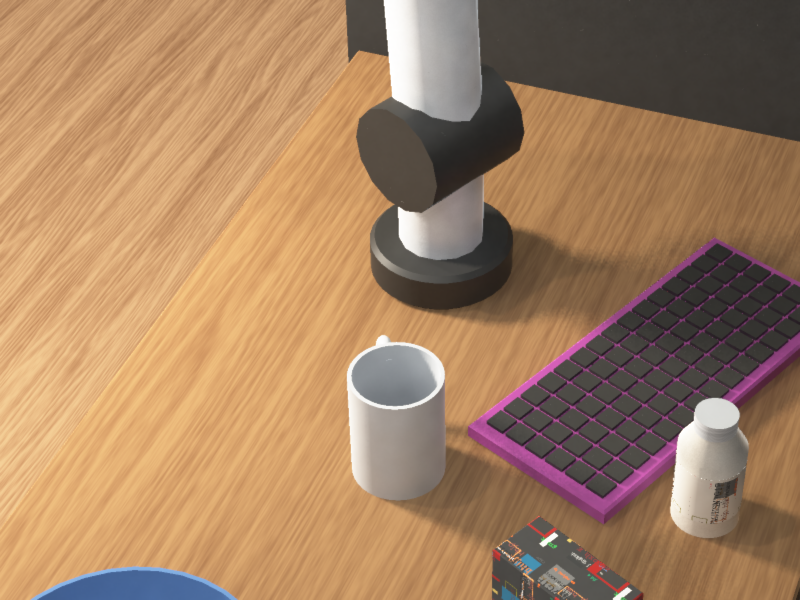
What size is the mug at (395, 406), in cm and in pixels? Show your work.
True span: about 11.3 cm
Edges: (395, 342), (397, 499)
Span in pixels = sqrt((397 - 395)^2 + (499 - 342)^2) = 157 px
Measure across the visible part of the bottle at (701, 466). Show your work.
True span: about 4.8 cm
Edges: (675, 463), (745, 472)
Span in pixels = sqrt((745 - 675)^2 + (472 - 463)^2) = 71 px
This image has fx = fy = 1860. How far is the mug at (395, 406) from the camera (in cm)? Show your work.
Depth = focal length * true span / span in pixels = 1860 * 11.3 / 157 = 133.9 cm
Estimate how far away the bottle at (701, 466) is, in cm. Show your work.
Depth = focal length * true span / span in pixels = 1860 * 4.8 / 71 = 125.7 cm
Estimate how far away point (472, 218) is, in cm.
147.8
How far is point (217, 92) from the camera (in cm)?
299.4
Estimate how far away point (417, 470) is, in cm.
132.8
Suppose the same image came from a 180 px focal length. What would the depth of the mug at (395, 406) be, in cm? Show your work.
Depth = focal length * true span / span in pixels = 180 * 11.3 / 157 = 13.0 cm
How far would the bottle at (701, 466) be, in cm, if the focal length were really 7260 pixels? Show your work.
Depth = focal length * true span / span in pixels = 7260 * 4.8 / 71 = 490.8 cm
